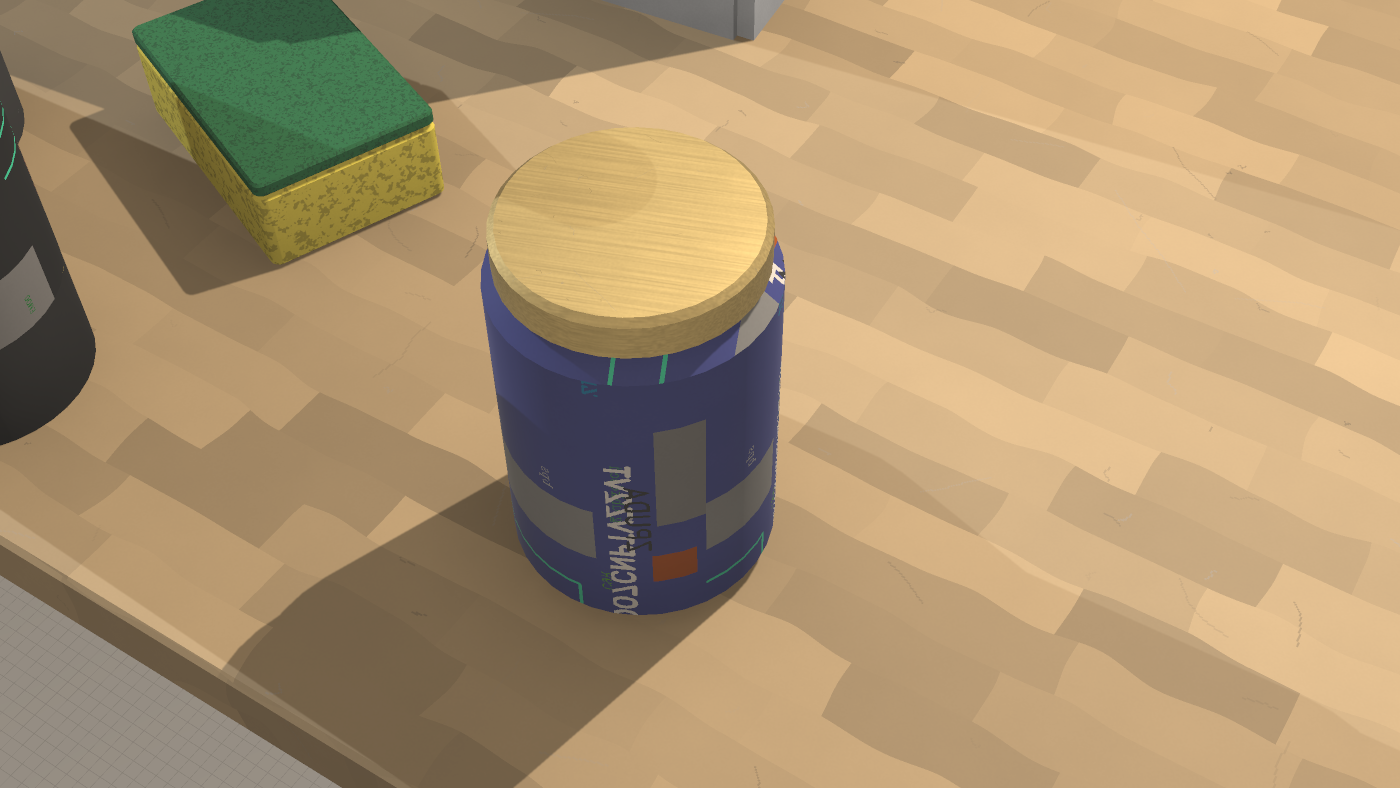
<question>Distance between the jar at (637, 365) and the sponge at (291, 117) please
a. 0.69 m b. 0.24 m c. 0.14 m d. 0.41 m</question>
<answer>b</answer>
<question>Which is farther out, the jar at (637, 365) or point (381, 126)?
a. the jar at (637, 365) b. point (381, 126)</question>
<answer>b</answer>
<question>How distant is point (417, 49) from point (317, 207)?
a. 0.06 m b. 0.12 m c. 0.03 m</question>
<answer>b</answer>
<question>the camera and the sponge at (291, 117) more than 0.4 m apart?
a. Yes b. No</question>
<answer>a</answer>
<question>point (209, 149) further than 0.4 m from cam
a. Yes b. No</question>
<answer>a</answer>
<question>So how far away from us is point (1133, 727) in this picture?
a. 0.50 m b. 0.94 m</question>
<answer>a</answer>
